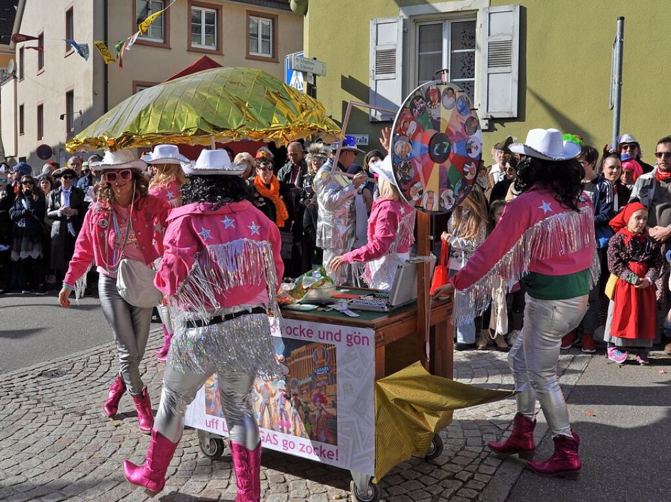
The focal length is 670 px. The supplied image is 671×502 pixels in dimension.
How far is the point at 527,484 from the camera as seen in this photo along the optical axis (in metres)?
3.80

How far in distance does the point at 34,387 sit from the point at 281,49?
20.6 meters

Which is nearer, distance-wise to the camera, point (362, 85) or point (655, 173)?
point (655, 173)

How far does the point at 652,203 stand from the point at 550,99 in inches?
158

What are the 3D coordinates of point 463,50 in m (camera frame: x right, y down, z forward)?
(2.07, -3.24, 10.86)

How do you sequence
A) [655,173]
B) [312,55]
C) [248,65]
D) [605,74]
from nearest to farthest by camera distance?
[655,173] < [605,74] < [312,55] < [248,65]

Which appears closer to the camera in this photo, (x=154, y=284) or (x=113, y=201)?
(x=154, y=284)

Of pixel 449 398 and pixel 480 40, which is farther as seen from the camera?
pixel 480 40

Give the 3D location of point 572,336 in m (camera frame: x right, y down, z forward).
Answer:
(2.38, 0.86, 6.75)

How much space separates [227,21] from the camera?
2331cm

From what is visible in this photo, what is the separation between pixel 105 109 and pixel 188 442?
740 inches

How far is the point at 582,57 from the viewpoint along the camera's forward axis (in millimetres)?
9969

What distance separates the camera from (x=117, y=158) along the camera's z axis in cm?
464

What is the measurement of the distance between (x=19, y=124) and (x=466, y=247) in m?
28.5

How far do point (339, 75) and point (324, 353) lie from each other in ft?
28.8

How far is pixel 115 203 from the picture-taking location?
4.64 m

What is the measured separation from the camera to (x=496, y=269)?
3.79 metres

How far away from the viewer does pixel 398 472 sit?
12.9ft

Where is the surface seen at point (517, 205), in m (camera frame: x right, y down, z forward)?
(1.01, -0.25, 3.73)

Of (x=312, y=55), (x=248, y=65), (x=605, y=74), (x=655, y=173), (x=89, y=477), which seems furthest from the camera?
(x=248, y=65)

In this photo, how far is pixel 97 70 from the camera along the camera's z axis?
20859 millimetres

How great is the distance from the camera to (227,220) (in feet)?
10.9

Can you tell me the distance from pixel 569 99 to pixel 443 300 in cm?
704
